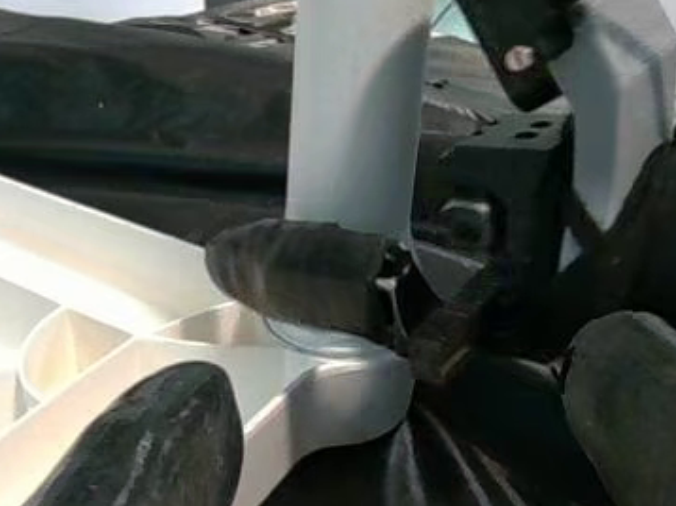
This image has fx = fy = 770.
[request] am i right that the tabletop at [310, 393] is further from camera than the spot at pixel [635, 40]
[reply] yes
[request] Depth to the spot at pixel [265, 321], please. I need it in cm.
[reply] 21.6 centimetres
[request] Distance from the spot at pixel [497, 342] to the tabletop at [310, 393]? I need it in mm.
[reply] 52 millimetres
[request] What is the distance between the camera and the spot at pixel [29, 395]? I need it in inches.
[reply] 7.8 inches
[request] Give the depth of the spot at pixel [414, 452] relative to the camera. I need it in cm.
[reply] 22.2 centimetres
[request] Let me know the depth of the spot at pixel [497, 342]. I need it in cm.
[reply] 20.7 centimetres
